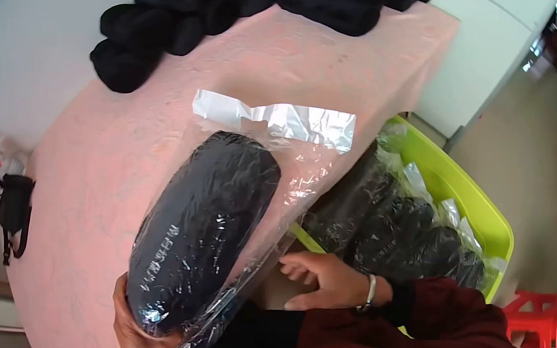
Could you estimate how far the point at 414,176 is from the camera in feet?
2.383

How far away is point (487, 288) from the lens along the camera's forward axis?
0.508m

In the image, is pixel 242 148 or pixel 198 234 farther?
pixel 242 148

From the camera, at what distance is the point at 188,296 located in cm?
24.5

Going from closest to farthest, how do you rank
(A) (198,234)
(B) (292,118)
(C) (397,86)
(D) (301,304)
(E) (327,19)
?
(A) (198,234), (D) (301,304), (B) (292,118), (C) (397,86), (E) (327,19)

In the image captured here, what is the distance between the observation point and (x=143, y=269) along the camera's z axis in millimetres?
243

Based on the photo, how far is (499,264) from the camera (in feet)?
1.761

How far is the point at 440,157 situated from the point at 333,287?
27.87 inches

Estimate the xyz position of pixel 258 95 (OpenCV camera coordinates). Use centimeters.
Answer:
(-4.2, -16.1, 49.6)

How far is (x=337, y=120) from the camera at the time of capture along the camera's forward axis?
330 millimetres

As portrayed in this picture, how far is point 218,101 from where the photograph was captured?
39.5 centimetres

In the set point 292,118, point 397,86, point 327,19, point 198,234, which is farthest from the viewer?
point 327,19

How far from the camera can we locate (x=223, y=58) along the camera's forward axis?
22.20 inches

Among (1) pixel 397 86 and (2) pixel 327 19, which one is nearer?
(1) pixel 397 86

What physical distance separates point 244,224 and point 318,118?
17.3 cm

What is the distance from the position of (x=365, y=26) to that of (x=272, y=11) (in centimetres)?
27.7

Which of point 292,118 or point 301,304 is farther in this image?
point 292,118

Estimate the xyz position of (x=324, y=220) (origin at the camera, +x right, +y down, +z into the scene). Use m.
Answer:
(0.122, 0.122, 0.655)

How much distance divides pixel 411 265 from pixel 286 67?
61.1cm

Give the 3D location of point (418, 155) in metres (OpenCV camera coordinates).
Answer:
(0.483, -0.079, 0.778)

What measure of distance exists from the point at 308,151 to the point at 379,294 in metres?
0.220

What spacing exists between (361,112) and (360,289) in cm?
34.8

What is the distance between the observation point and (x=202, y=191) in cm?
27.6
